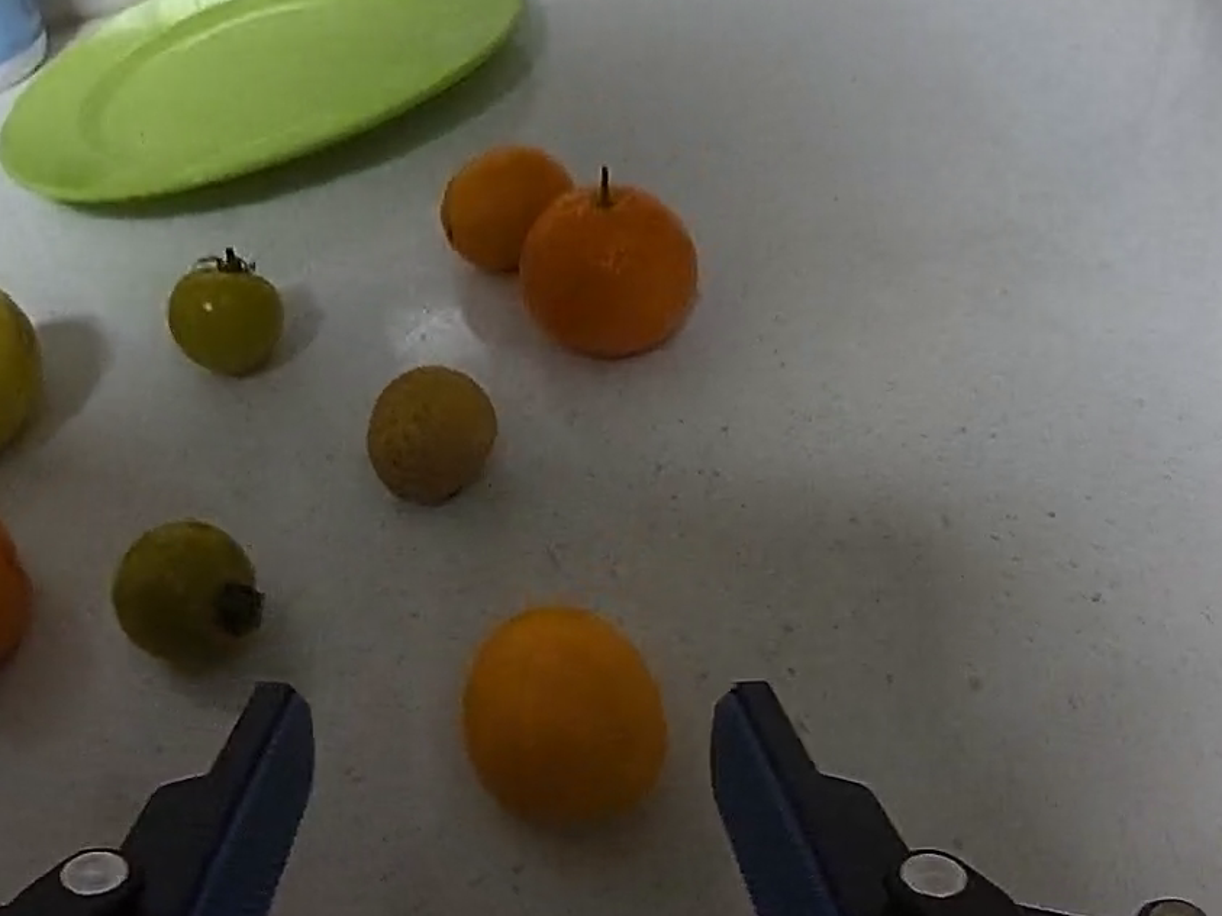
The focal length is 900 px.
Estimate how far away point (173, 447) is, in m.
0.211
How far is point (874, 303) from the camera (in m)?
0.214
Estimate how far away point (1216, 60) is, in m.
0.302
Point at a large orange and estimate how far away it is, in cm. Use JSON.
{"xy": [567, 728], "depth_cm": 12.8}
